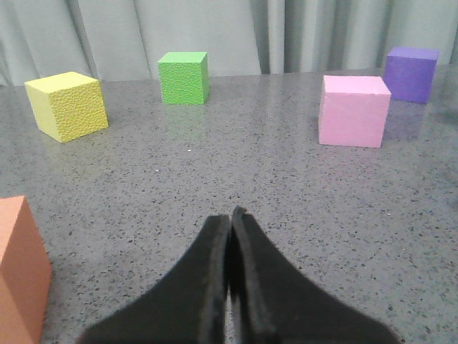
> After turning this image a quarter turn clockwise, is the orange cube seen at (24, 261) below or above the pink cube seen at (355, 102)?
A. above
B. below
A
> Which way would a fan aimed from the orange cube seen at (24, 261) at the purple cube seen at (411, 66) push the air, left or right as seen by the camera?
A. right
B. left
A
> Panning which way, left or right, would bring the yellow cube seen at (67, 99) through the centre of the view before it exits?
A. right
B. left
B
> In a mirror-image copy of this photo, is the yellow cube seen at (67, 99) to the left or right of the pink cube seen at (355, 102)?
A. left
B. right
B
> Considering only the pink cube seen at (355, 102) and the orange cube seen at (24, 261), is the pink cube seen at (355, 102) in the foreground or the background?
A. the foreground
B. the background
B
